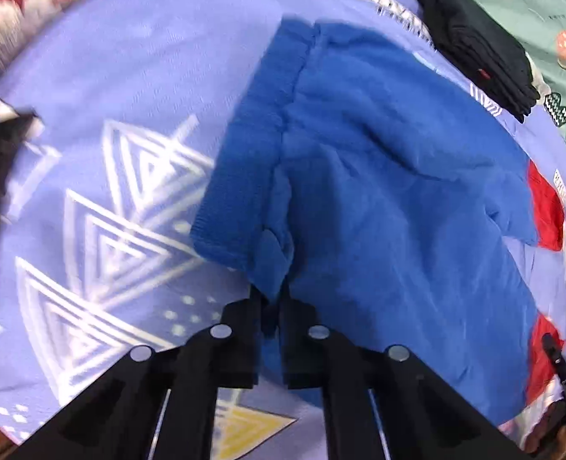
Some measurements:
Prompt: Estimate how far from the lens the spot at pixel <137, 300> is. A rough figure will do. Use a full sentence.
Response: Seen from the camera, the spot at pixel <137, 300> lies at a depth of 112 mm.

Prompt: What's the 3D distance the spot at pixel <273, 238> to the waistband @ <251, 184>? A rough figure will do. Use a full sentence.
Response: From the spot at pixel <273, 238> to the waistband @ <251, 184> it is 30 mm.

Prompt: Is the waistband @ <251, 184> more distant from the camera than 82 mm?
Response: Yes.

